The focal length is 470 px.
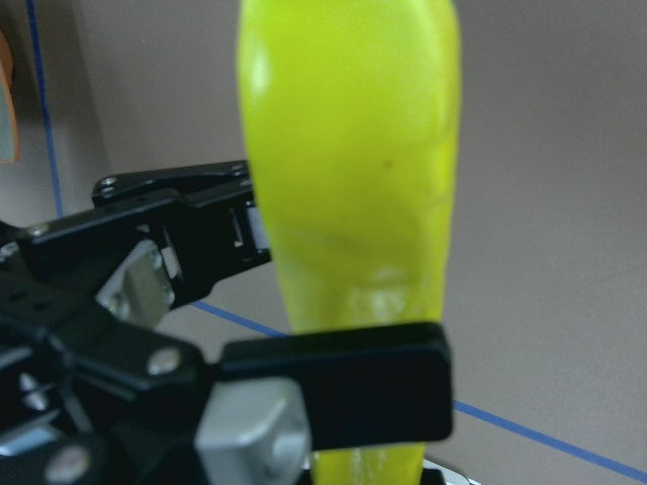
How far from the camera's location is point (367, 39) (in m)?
0.113

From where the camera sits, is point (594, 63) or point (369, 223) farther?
point (594, 63)

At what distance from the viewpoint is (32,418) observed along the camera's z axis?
9.7 cm

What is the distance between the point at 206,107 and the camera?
414mm

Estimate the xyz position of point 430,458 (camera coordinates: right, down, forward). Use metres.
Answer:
(0.105, 0.214, 0.459)

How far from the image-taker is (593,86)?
0.954 ft

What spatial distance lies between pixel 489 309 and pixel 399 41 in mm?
305

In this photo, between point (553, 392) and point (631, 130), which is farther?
point (553, 392)

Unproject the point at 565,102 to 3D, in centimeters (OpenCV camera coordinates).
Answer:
(15.6, -8.9, 30.0)

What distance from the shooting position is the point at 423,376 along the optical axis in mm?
91

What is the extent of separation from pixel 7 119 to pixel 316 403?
18.89 inches

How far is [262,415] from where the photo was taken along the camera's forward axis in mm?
81

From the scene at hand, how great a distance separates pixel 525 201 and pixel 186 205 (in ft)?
0.856

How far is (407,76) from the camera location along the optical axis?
0.116 metres

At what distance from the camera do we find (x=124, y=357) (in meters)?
0.088

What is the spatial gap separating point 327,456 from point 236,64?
337 millimetres

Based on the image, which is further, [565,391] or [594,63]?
[565,391]

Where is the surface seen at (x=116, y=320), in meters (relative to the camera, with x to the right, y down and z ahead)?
(-0.043, 0.017, 0.098)

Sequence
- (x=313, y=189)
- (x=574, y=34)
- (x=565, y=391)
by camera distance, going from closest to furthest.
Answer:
(x=313, y=189)
(x=574, y=34)
(x=565, y=391)

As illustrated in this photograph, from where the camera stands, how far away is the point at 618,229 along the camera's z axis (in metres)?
0.316

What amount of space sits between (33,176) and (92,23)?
215mm

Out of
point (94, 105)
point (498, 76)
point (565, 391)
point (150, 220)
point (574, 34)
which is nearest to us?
point (150, 220)
